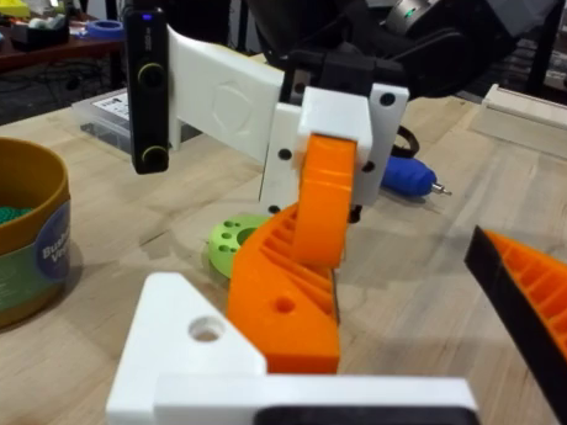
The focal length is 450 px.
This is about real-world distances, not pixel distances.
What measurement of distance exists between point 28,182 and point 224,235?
172mm

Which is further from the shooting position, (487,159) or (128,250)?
(487,159)

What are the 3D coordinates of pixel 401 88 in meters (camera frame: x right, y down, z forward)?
(0.058, -0.062, 0.226)

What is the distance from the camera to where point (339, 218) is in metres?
0.162

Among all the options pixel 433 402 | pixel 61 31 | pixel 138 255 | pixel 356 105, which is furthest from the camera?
pixel 61 31

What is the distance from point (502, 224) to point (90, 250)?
17.99 inches

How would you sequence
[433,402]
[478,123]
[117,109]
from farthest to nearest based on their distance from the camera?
[478,123]
[117,109]
[433,402]

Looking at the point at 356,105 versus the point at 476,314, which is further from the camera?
the point at 476,314

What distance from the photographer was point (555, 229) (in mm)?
552

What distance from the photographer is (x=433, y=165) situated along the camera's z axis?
0.648 meters

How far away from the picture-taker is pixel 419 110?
824mm

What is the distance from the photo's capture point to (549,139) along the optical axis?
0.740 meters

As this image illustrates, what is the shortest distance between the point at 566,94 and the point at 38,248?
185.6 centimetres

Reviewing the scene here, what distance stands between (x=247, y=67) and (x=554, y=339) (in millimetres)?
206

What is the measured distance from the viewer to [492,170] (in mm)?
662

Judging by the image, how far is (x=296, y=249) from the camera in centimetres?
16.2

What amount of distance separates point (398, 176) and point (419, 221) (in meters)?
0.061

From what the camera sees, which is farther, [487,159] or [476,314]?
[487,159]

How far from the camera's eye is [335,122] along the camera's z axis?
0.641 ft

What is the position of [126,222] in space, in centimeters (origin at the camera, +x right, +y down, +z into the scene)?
(-15.9, 1.0, 44.7)

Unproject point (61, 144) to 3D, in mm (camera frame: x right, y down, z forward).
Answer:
(-280, -85, 554)

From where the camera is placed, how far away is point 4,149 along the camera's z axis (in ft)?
1.152

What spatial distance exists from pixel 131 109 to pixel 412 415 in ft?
0.899
